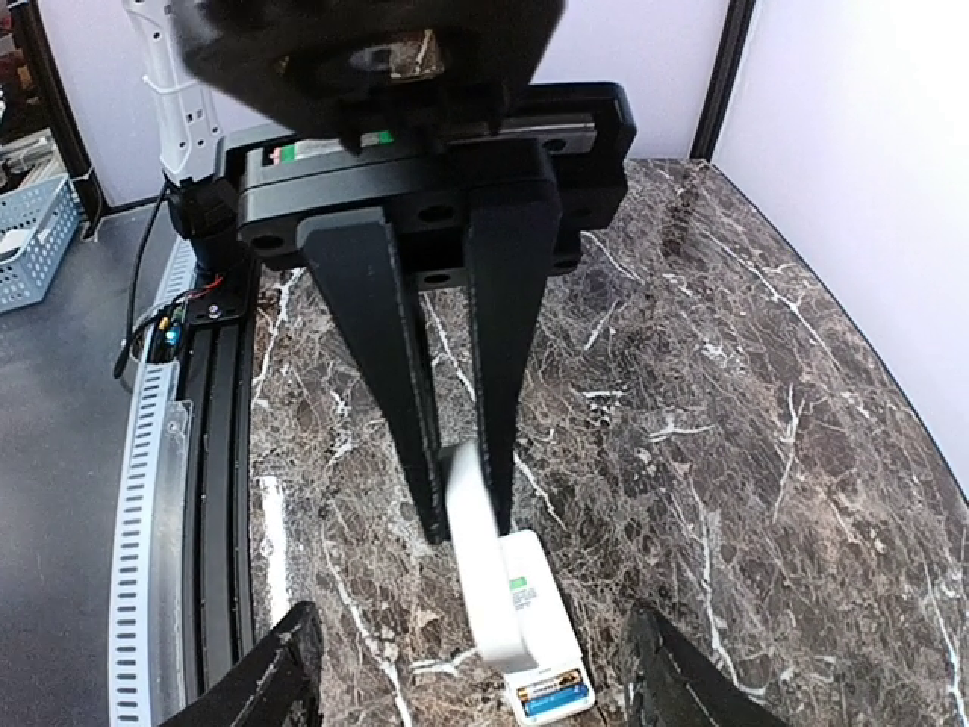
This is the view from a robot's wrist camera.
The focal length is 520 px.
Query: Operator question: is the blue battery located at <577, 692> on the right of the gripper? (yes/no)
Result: Yes.
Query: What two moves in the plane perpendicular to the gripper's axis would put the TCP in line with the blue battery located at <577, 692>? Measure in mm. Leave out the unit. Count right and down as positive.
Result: [70, 233]
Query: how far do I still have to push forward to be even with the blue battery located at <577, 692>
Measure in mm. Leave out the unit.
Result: 107
